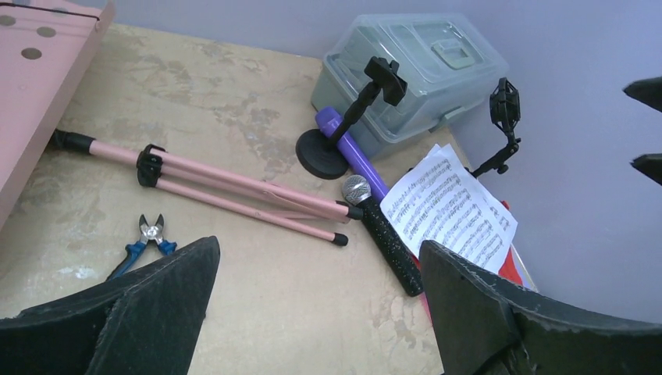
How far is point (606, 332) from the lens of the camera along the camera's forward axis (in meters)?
0.048

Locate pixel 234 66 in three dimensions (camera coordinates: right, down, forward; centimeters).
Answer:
(-19.9, -24.2, 66.4)

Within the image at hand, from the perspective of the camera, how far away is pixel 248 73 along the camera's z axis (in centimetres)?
67.4

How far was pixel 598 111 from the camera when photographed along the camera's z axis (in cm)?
68.4

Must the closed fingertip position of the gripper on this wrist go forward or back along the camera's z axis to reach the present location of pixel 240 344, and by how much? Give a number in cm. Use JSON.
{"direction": "forward", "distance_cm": 27.7}

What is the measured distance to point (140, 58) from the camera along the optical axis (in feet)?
1.868

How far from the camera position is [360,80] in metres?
0.595

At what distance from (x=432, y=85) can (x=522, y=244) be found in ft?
1.681

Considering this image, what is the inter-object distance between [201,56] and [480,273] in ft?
2.209

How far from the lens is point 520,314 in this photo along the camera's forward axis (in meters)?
0.070

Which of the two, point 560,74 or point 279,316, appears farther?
point 560,74

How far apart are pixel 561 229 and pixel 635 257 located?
0.443 feet

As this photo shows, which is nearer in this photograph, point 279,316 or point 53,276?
point 53,276

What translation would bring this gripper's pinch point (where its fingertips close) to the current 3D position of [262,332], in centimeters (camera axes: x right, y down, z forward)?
(-8.9, 16.5, 29.6)

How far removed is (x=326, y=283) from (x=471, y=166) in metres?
0.605

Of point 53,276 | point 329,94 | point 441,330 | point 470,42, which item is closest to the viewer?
point 441,330

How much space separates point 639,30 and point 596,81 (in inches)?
4.02

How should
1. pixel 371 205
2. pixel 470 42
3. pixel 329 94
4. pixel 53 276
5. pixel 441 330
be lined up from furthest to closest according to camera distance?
pixel 470 42 → pixel 329 94 → pixel 371 205 → pixel 53 276 → pixel 441 330

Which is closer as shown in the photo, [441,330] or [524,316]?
[524,316]

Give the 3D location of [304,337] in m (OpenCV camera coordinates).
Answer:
(-0.043, 0.207, 0.467)

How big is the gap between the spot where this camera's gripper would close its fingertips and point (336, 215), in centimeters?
38.7

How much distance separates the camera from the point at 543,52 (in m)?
0.765

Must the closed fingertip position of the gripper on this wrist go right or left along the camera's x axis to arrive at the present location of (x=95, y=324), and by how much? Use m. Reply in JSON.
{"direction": "left", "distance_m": 0.044}

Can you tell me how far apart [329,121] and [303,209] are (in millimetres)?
184

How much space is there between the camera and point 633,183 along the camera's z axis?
2.110 feet

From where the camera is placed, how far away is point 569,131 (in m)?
0.729

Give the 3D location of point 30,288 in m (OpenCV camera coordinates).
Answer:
(-0.327, 0.107, 0.358)
